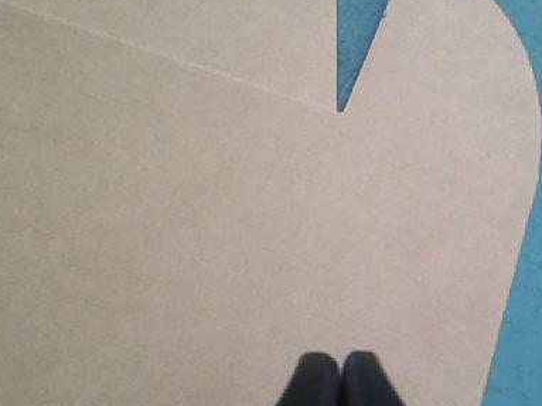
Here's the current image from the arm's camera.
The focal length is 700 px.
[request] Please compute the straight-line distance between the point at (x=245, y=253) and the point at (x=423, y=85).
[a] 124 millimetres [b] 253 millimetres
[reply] a
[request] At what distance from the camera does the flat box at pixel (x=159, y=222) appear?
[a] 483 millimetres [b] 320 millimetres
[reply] b
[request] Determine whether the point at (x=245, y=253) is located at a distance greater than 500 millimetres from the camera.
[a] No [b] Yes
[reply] a
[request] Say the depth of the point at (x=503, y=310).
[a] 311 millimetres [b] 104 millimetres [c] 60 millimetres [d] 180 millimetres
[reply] a
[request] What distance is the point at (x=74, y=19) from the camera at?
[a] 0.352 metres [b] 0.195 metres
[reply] a
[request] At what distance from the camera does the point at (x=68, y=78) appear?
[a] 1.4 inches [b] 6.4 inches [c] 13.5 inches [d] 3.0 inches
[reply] c
